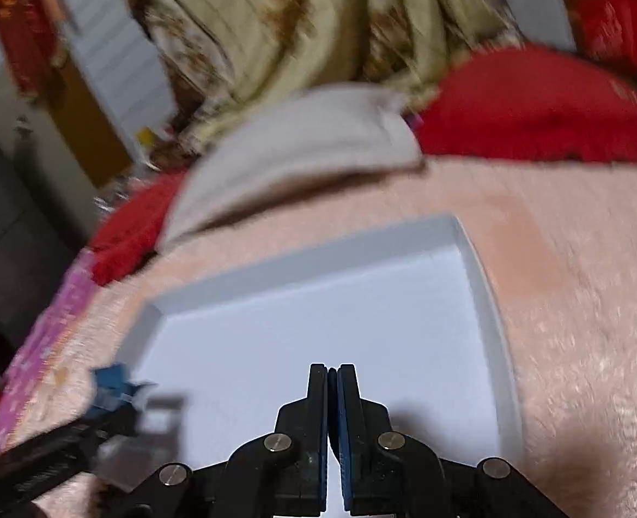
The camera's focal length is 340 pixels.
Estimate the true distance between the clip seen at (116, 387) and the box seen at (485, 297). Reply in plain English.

10.0 in

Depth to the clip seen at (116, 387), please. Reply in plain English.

Close to 7.9 in.

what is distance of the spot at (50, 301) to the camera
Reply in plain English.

46.4 in or so.

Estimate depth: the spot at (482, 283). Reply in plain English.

7.0 in.

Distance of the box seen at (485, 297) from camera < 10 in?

Yes

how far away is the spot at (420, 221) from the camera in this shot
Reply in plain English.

9.8 in, roughly.

